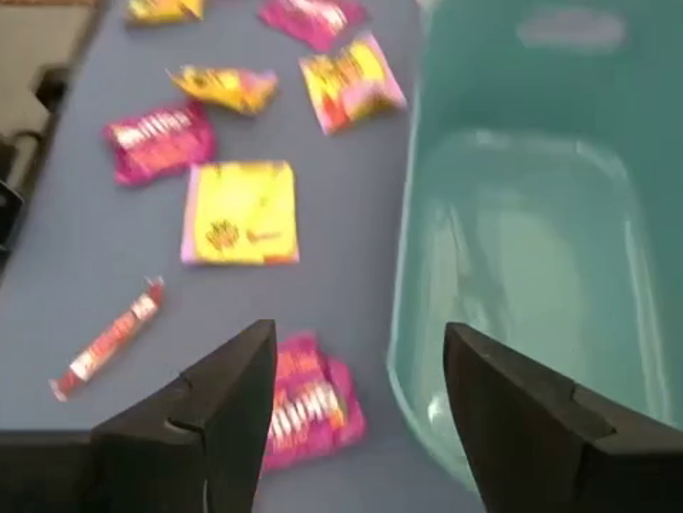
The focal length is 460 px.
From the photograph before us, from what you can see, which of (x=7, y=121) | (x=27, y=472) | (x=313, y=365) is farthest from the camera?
(x=7, y=121)

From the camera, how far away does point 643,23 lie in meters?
0.275

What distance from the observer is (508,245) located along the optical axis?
31.6 centimetres

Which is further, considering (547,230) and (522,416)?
(547,230)

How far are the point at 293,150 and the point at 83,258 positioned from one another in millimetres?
173

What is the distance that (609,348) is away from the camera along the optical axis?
285 millimetres

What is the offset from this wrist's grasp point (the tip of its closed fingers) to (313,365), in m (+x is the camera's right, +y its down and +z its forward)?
(-0.023, 0.047, 0.169)

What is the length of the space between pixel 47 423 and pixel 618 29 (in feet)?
1.365

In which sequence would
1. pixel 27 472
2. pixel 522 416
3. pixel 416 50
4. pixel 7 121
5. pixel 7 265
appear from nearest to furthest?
pixel 27 472, pixel 522 416, pixel 7 265, pixel 416 50, pixel 7 121

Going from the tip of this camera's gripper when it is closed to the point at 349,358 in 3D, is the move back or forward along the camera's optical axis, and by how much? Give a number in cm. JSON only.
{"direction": "forward", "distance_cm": 17.7}

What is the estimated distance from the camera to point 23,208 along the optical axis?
33.0 cm

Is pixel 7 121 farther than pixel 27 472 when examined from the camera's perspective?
Yes

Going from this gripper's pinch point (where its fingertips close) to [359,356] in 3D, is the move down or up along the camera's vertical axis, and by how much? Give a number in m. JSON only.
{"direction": "down", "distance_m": 0.043}

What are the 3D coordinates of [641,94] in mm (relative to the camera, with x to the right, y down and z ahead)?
(194, -105, 306)

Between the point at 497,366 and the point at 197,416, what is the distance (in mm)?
51

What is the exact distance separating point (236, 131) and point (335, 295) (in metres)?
0.162

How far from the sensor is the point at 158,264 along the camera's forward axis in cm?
31.5

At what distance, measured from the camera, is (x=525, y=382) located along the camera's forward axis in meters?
0.076

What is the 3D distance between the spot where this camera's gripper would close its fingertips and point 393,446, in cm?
18.0

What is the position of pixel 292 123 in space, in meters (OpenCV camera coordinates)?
(-0.040, -0.107, 0.371)

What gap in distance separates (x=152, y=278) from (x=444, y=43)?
0.783ft

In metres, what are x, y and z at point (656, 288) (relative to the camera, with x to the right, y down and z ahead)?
(0.199, 0.020, 0.299)

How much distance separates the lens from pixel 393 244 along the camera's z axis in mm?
323

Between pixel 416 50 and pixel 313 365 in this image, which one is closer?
pixel 313 365

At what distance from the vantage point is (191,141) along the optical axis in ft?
1.172

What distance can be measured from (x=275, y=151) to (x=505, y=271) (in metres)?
0.191

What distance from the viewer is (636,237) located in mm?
319
